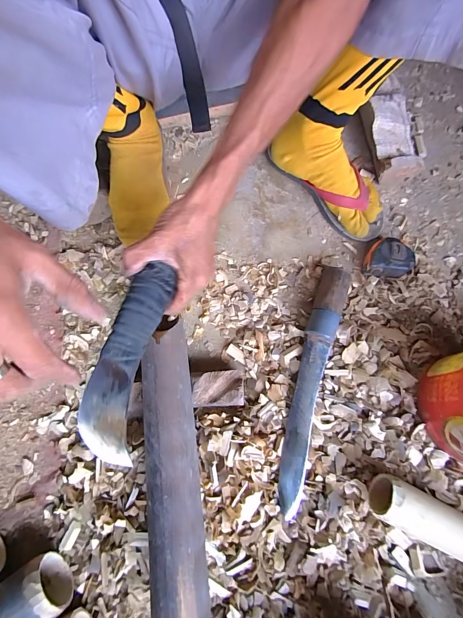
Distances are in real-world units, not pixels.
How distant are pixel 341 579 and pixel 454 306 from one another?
396 mm

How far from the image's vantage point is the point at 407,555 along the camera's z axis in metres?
0.37

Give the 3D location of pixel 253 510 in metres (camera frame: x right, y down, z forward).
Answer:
(0.026, 0.232, 0.364)

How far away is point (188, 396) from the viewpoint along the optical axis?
1.223 ft

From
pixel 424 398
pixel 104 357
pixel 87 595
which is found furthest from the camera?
pixel 424 398

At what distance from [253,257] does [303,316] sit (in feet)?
0.39

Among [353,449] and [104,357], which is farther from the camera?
[353,449]

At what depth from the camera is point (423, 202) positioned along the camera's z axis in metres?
0.54

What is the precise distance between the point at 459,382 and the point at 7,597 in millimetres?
525

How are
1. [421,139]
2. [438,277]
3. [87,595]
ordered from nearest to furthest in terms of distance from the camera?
[87,595] < [438,277] < [421,139]

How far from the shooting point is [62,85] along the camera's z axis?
0.21 meters

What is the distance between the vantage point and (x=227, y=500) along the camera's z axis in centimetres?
36.7

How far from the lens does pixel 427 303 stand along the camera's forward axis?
0.48 meters

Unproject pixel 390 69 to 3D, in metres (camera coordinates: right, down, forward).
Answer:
(0.189, -0.285, 0.376)

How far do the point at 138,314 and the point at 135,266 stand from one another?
0.142 ft

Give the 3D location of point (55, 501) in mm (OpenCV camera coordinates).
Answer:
(-209, 227, 374)

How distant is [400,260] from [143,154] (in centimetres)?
38.4

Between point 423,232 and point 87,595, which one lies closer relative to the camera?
point 87,595

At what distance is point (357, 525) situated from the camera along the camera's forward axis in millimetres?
377

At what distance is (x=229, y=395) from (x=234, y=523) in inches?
5.54

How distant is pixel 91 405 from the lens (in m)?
0.25

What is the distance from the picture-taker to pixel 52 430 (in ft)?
1.31

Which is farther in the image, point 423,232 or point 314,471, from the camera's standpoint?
point 423,232
